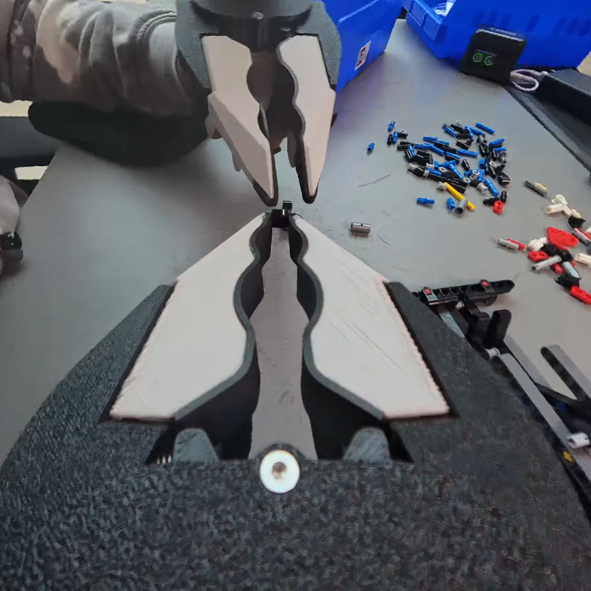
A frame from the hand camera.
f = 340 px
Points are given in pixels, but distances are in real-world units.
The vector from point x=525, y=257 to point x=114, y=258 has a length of 34.1cm.
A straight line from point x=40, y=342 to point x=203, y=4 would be 22.2cm long.
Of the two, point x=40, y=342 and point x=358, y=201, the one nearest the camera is point x=40, y=342.
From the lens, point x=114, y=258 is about 25.0cm away.
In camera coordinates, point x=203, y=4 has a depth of 16.6cm.
